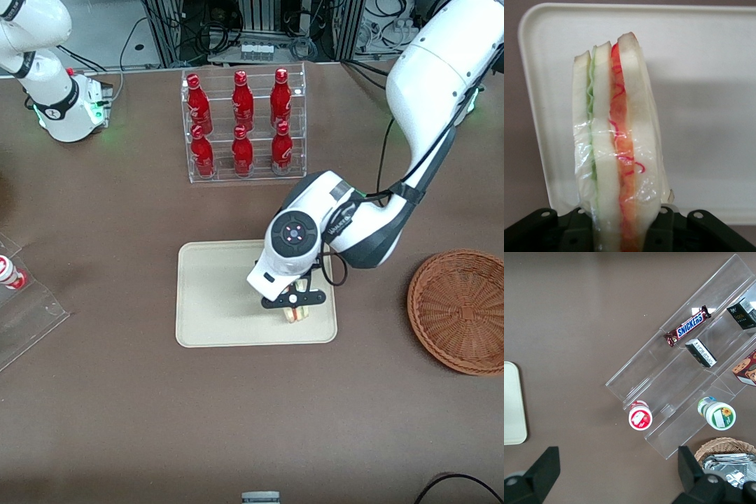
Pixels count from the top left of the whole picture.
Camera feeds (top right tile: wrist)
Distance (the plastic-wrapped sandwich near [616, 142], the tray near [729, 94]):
174 mm
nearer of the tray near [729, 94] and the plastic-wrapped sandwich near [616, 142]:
the plastic-wrapped sandwich
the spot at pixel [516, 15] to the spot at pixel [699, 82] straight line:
203 mm
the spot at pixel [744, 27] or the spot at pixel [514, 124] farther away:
the spot at pixel [514, 124]
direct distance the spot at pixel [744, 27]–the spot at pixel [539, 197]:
332 mm
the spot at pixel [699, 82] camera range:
223 mm
